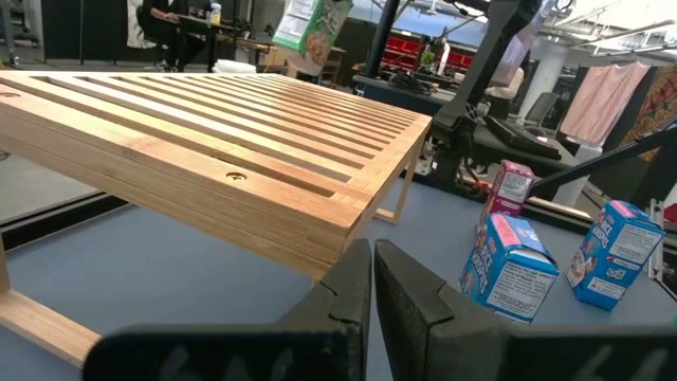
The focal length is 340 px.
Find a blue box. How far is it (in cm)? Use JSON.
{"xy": [509, 275], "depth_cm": 25.0}
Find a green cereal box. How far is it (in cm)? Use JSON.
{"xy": [302, 32], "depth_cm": 40.3}
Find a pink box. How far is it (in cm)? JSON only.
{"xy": [509, 192], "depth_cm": 50.0}
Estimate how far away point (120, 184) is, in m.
0.156
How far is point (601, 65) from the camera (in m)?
4.944
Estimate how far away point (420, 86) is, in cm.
113.6
